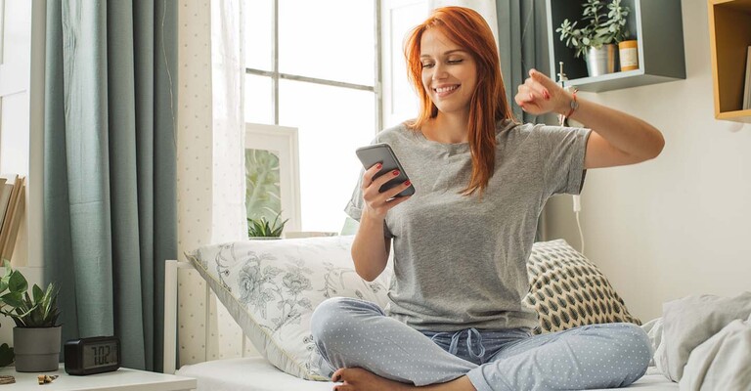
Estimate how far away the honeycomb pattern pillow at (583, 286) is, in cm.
235.9
